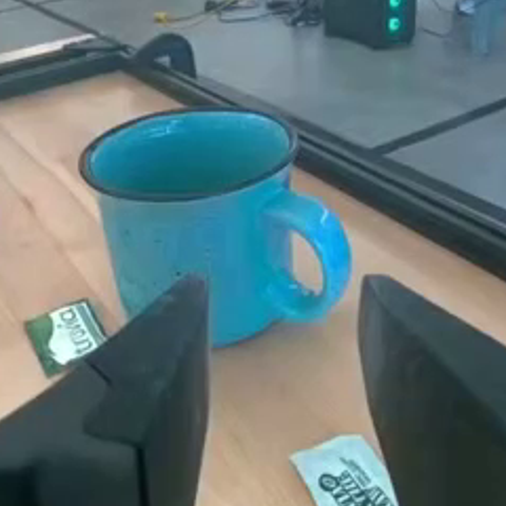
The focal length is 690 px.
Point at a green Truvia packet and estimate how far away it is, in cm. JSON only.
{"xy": [64, 332], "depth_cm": 37.8}
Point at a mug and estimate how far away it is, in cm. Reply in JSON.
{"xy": [186, 169], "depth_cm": 40.3}
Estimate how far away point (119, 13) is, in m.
4.092
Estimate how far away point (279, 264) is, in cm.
35.0
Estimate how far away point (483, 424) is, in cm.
6.5
